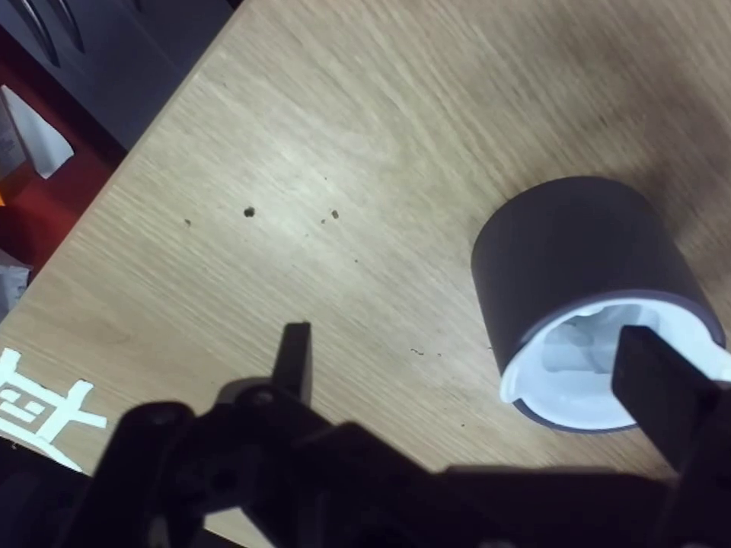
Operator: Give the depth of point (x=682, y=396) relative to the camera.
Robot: Looks like 12.9 cm.
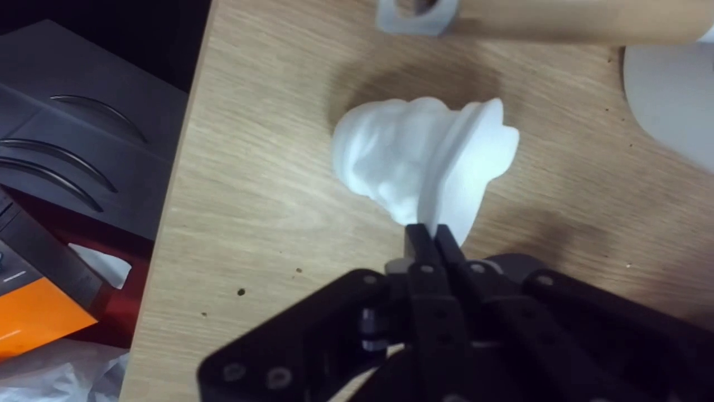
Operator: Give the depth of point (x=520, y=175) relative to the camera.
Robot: Looks like 26.4 cm.
